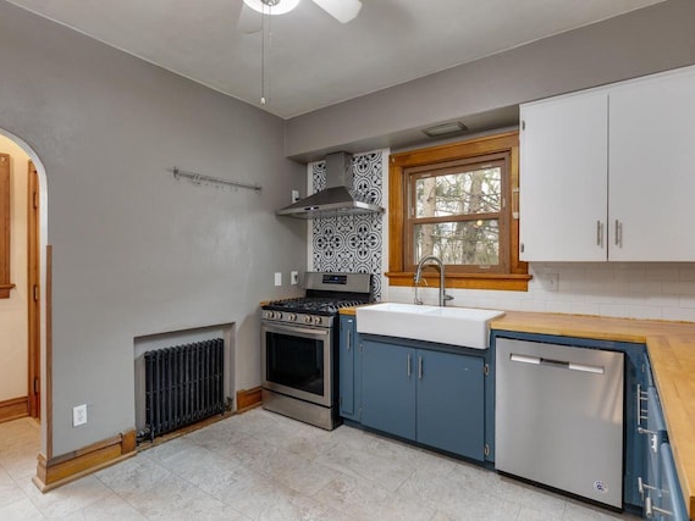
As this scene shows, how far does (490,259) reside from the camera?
3.01m

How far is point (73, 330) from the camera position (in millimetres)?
2266

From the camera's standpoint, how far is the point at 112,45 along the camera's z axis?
8.00 ft

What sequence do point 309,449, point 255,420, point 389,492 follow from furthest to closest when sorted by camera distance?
point 255,420 → point 309,449 → point 389,492

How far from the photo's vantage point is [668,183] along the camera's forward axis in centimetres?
210

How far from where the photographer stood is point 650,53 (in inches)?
84.3

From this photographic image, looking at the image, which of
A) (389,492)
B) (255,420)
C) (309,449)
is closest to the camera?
(389,492)

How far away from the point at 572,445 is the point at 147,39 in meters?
3.39

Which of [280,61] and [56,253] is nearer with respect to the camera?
[56,253]

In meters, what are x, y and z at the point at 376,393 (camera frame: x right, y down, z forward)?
(0.21, 0.96, 2.80)

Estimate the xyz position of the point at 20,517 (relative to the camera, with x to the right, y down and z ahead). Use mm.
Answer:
(-1621, 1275, 1881)

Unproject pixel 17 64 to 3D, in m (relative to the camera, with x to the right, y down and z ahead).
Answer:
(-1.79, -1.07, 2.06)

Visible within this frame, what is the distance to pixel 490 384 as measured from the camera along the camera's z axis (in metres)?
2.33

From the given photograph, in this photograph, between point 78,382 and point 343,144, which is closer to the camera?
point 78,382

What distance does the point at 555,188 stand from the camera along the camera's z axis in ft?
7.88

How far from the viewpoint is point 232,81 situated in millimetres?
2942

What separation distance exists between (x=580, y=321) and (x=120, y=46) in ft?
11.0

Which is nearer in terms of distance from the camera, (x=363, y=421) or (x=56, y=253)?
(x=56, y=253)

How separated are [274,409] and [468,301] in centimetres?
183

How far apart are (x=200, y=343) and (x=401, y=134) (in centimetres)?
228

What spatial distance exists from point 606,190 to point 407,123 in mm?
1396

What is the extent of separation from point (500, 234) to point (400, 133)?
1.10 m

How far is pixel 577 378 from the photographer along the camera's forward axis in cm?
205
